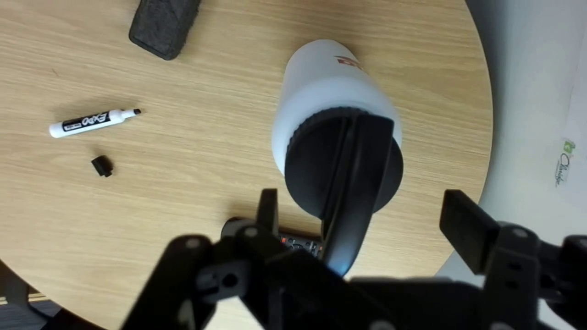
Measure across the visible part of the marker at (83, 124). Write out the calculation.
Physical size ≈ 12.0 cm
Edges: (49, 132), (140, 111)
Size in pixels = √((140 − 49)² + (132 − 111)²) = 93 px
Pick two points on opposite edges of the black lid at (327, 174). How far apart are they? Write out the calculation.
Physical size ≈ 6.3 cm
Edges: (287, 149), (381, 207)
Size in pixels = √((381 − 287)² + (207 − 149)²) = 110 px
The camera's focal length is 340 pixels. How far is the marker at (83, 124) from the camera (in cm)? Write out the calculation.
Depth = focal length × physical size ÷ size in pixels = 340 × 12.0 ÷ 93 = 43.9 cm
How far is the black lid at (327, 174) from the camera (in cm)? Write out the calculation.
Depth = focal length × physical size ÷ size in pixels = 340 × 6.3 ÷ 110 = 19.5 cm
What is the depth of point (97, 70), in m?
0.41
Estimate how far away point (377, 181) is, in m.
0.15
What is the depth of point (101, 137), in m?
0.45
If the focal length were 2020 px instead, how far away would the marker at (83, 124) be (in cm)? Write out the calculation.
Depth = focal length × physical size ÷ size in pixels = 2020 × 12.0 ÷ 93 = 260.6 cm
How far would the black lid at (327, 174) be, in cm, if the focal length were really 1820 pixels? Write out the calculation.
Depth = focal length × physical size ÷ size in pixels = 1820 × 6.3 ÷ 110 = 104.2 cm
